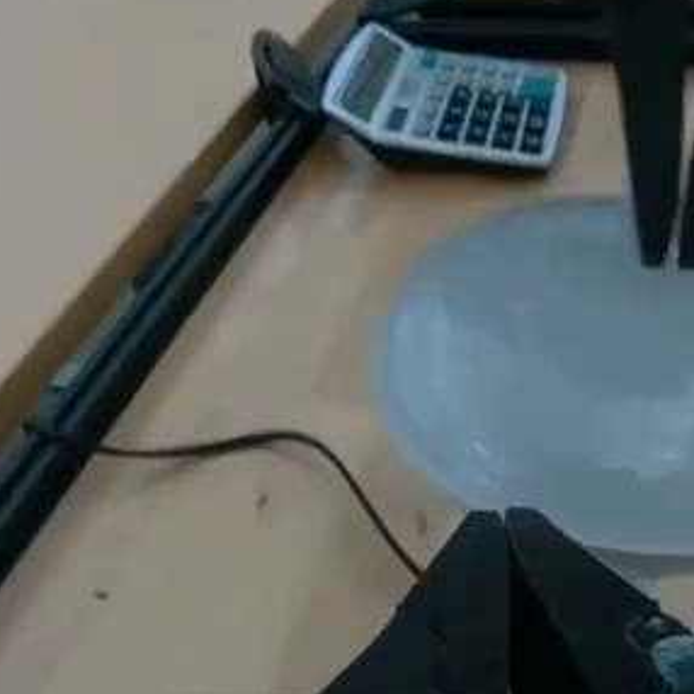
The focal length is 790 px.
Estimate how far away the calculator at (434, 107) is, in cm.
48.3
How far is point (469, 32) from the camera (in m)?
0.575
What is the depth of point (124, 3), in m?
0.710
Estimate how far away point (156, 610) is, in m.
0.301
